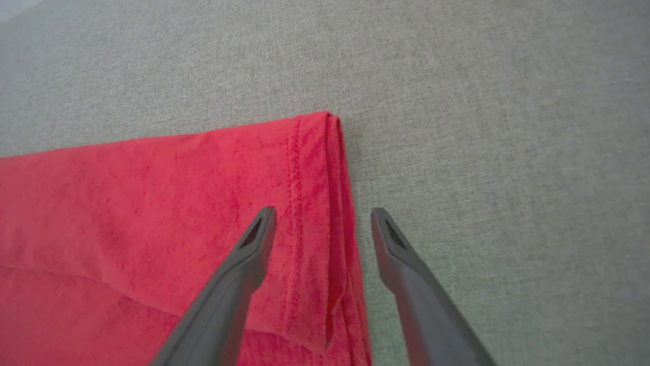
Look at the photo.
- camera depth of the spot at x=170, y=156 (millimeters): 138
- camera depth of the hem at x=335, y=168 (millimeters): 116
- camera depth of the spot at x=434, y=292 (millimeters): 68
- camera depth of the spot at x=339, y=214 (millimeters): 114
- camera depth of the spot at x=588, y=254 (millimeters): 104
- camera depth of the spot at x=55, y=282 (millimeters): 142
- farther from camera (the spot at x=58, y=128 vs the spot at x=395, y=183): spot at x=58, y=128
